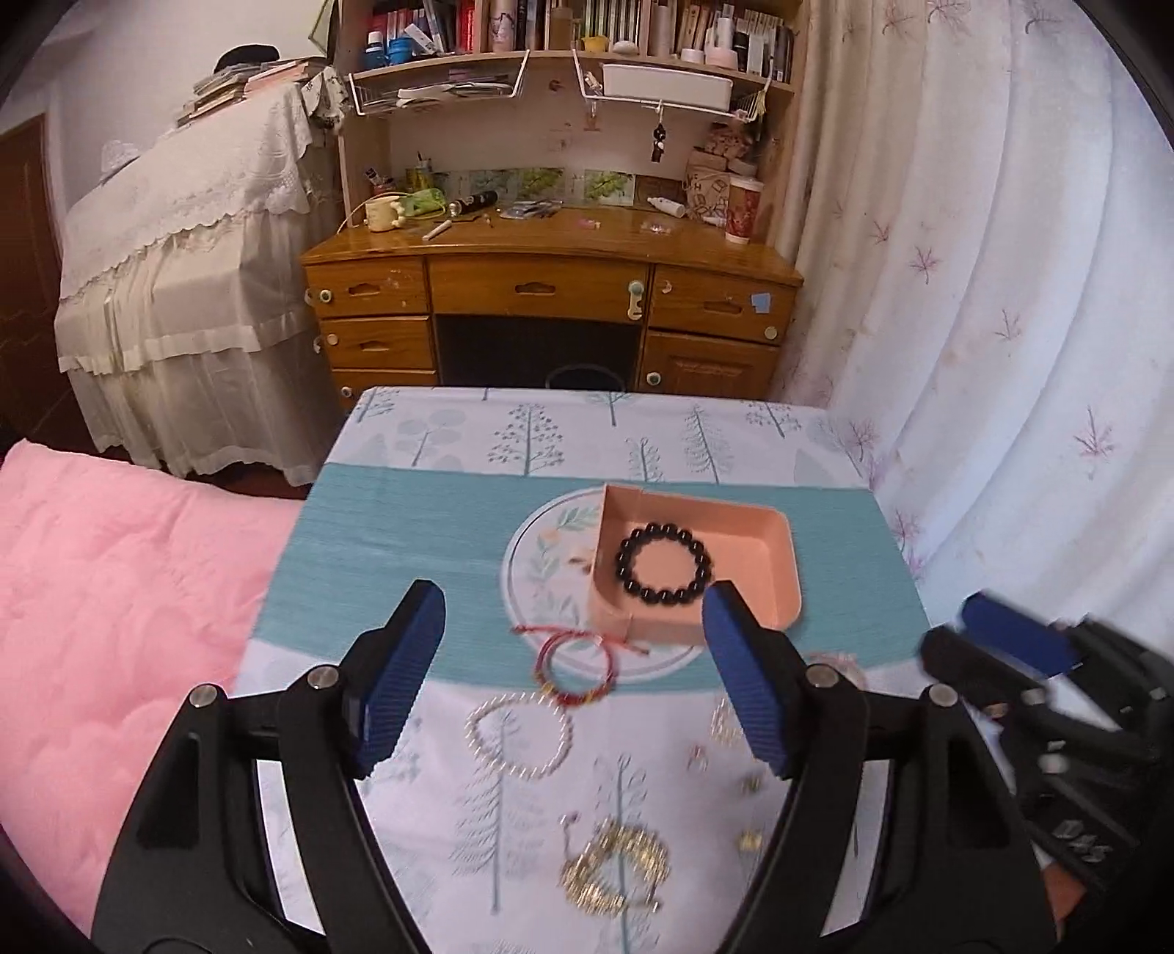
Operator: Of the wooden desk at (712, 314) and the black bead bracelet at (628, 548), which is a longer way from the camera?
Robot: the wooden desk
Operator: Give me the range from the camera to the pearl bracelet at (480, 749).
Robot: roughly 27.6 cm
